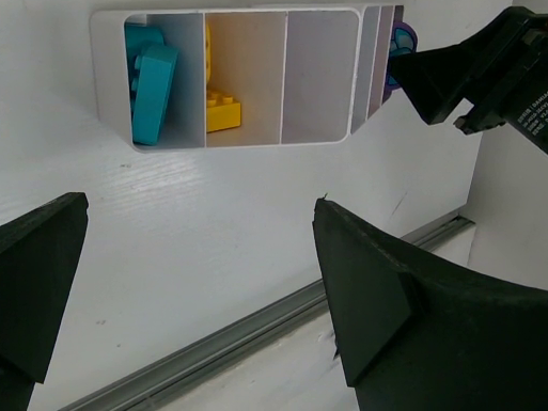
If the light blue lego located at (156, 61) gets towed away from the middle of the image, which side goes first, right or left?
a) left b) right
a
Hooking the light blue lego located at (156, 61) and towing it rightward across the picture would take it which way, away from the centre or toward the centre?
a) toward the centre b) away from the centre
a
